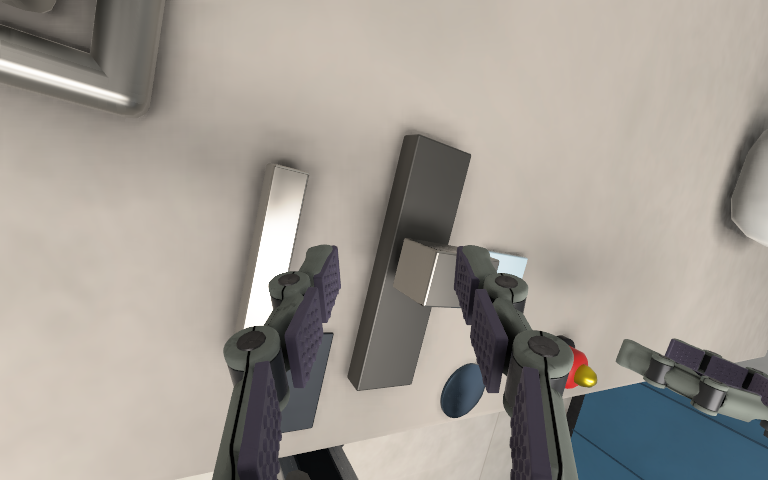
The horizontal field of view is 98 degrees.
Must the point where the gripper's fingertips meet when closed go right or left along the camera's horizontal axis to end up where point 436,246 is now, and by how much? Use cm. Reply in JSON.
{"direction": "right", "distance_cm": 3.3}

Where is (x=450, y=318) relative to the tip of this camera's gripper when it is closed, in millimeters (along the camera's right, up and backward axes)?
(65, -64, -215)

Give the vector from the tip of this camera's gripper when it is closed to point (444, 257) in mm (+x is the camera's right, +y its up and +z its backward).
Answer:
(35, 8, -85)

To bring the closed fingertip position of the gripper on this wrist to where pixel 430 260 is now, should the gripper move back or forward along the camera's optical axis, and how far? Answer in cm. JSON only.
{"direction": "forward", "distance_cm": 8.5}

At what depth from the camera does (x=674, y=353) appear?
360 millimetres

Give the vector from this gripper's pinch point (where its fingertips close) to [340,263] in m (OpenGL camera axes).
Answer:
(-0.041, 0.000, -0.136)

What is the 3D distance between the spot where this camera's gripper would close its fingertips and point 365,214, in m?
0.14

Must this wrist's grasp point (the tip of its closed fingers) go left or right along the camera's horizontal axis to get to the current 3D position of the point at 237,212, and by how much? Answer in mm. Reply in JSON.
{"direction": "left", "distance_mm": 105}

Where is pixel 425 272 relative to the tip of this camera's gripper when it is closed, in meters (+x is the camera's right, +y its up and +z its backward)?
(0.023, -0.003, -0.088)

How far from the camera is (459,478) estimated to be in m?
2.05

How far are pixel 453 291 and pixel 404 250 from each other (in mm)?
47

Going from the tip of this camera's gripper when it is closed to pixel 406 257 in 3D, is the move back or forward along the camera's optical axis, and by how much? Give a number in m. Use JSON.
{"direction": "forward", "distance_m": 0.108}

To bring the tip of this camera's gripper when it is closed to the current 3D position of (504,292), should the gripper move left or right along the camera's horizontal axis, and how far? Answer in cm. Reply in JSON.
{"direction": "right", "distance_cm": 3.6}

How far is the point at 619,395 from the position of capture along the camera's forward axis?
2.31 m

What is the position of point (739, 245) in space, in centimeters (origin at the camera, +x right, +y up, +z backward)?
(84.0, -1.3, -78.9)

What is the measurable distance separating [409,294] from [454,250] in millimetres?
46

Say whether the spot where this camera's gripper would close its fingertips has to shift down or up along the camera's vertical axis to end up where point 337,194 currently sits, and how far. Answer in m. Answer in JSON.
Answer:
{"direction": "up", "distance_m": 0.055}

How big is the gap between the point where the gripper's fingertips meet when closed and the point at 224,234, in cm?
14.5

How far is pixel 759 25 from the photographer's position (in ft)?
1.89

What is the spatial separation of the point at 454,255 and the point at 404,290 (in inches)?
1.78
